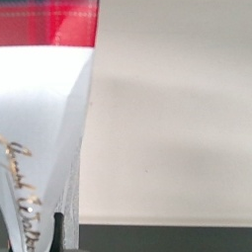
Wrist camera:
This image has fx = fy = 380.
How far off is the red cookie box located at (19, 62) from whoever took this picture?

110 millimetres

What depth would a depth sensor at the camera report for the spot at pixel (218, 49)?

443 millimetres

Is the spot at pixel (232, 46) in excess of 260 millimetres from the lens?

Yes

